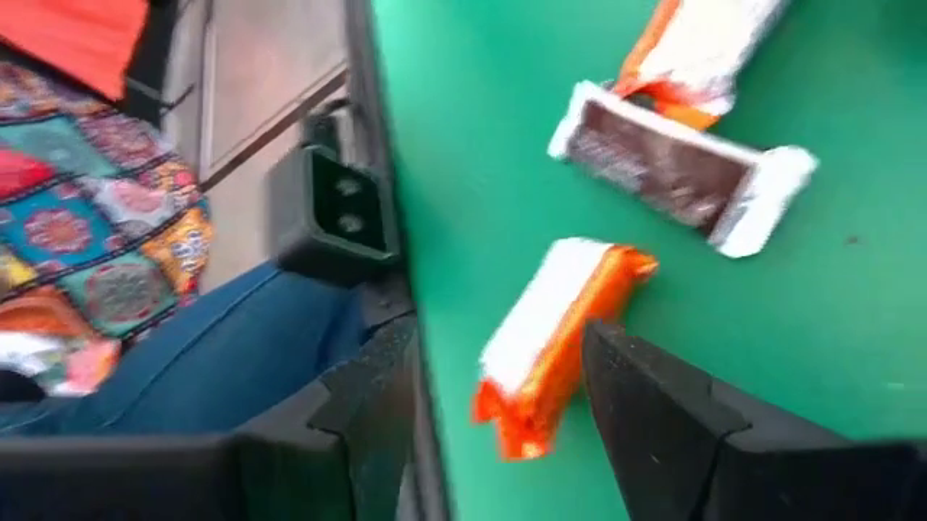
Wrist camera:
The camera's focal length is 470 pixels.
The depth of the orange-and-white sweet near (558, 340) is 5 in.
